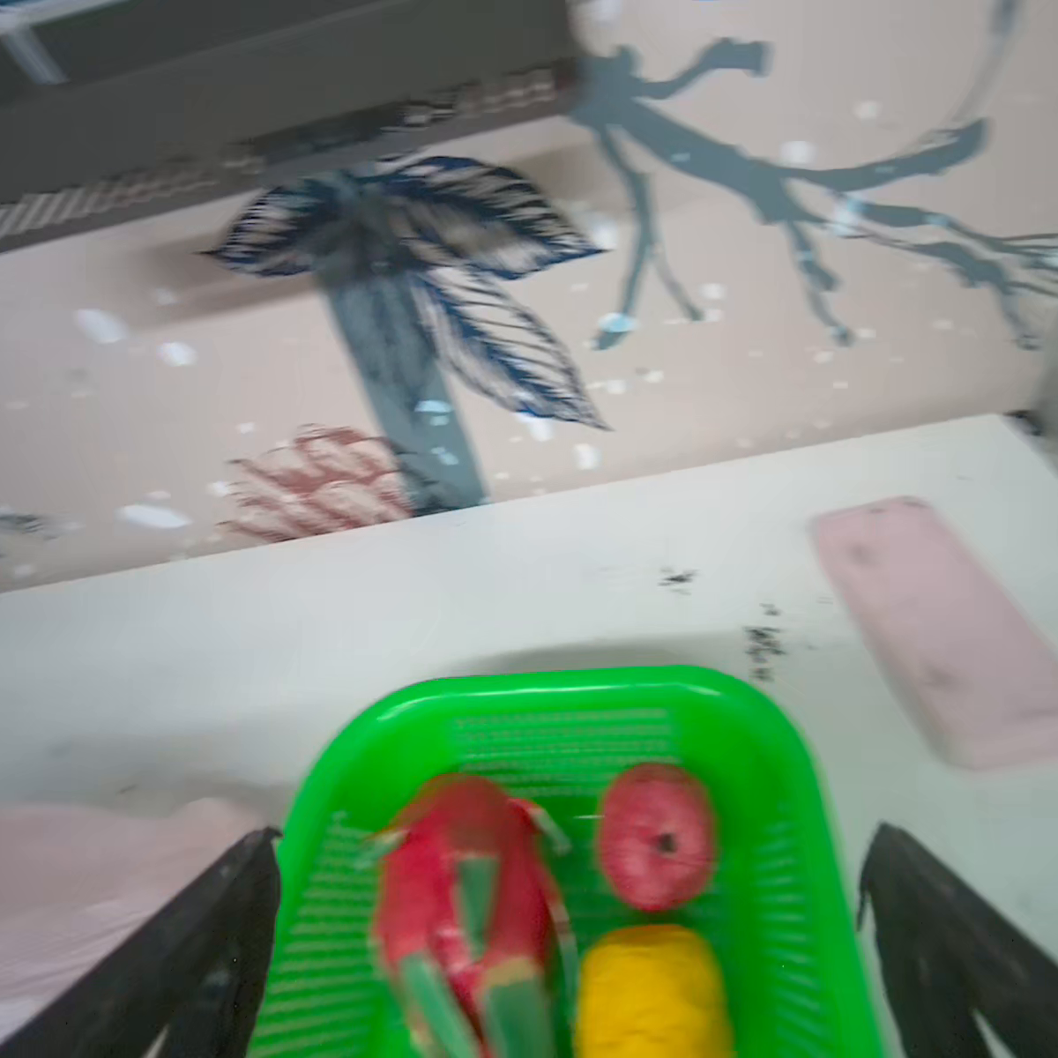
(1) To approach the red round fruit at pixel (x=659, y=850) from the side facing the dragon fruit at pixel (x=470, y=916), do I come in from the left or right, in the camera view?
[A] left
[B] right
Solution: [A] left
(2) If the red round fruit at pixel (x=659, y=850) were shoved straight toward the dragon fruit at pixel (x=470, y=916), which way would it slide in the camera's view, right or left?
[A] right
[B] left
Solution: [B] left
